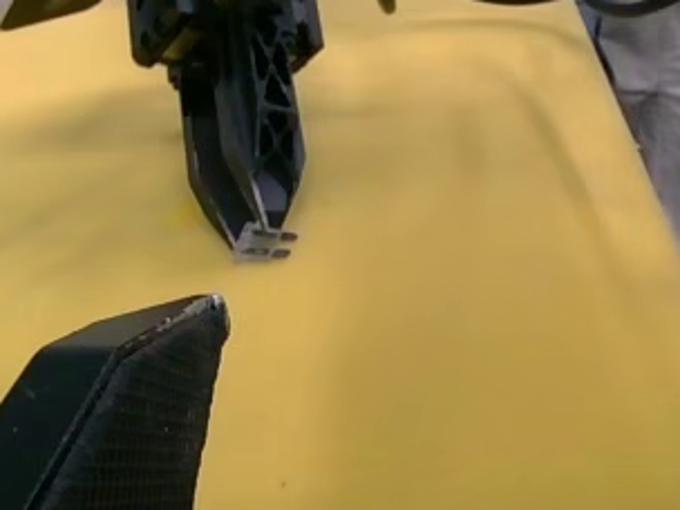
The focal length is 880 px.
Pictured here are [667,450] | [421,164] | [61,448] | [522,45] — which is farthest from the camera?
[522,45]

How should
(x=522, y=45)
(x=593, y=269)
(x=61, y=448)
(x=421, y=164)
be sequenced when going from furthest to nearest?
(x=522, y=45)
(x=421, y=164)
(x=593, y=269)
(x=61, y=448)

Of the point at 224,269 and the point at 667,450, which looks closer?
the point at 667,450

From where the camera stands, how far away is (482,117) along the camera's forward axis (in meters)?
0.359

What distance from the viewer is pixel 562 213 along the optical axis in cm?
29.5

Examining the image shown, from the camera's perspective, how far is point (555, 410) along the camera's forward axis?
0.726ft

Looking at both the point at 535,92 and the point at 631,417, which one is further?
the point at 535,92

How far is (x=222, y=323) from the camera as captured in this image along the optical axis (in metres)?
0.107

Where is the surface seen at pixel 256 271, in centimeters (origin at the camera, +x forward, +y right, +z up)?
(28.9, -2.7, -0.5)

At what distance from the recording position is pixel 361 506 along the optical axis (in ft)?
0.673

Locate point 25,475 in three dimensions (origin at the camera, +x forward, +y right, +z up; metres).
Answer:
(0.066, -0.022, -0.016)

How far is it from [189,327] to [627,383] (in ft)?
0.528

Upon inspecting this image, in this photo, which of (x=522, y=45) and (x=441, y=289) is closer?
(x=441, y=289)

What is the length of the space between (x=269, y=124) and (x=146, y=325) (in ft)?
0.756

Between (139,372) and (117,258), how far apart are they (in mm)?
236

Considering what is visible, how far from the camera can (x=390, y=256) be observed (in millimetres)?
286

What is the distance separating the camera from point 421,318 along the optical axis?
0.259 m

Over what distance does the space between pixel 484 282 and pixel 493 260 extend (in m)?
0.011

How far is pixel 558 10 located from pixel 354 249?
223 mm

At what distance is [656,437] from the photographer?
208 millimetres

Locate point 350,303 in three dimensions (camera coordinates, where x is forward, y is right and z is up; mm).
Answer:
(269, 3, -14)

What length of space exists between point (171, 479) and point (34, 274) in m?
0.240

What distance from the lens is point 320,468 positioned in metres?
0.217
